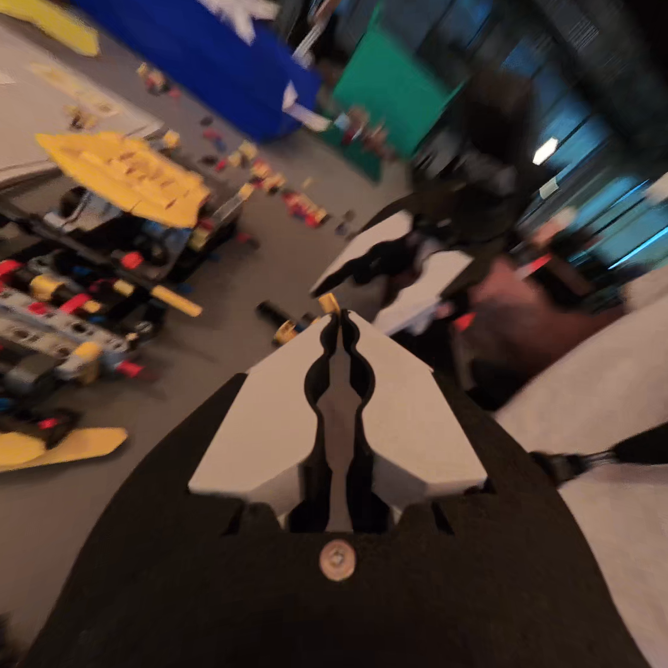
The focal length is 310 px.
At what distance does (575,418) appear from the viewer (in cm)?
25.9

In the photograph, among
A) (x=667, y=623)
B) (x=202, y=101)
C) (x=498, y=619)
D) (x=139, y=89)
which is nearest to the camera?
(x=498, y=619)

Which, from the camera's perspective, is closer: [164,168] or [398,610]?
[398,610]

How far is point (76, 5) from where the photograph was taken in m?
0.417

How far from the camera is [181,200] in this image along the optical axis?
0.174 meters

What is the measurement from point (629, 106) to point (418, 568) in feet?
23.709

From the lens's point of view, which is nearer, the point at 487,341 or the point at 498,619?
the point at 498,619

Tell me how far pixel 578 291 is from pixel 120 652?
3.770 metres

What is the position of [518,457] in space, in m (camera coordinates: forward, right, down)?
(0.068, 0.042, 0.028)

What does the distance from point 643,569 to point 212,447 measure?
0.864 ft

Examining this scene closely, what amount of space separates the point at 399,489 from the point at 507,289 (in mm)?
310

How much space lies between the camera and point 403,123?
1.240m

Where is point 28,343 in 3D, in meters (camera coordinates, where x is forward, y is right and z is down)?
(0.132, -0.124, 0.004)

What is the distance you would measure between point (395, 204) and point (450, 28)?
697.9 centimetres

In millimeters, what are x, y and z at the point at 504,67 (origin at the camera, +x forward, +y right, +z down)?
(177, 97, -150)

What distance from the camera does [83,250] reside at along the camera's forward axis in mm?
148

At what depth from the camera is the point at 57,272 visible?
0.150 m

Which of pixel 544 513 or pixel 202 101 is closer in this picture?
pixel 544 513

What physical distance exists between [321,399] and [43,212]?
0.208 meters

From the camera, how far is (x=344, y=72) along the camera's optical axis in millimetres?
1206

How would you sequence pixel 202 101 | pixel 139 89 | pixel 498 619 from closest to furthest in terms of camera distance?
pixel 498 619 < pixel 139 89 < pixel 202 101

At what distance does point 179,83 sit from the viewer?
0.447 meters

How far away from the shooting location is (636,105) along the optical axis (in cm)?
456.1
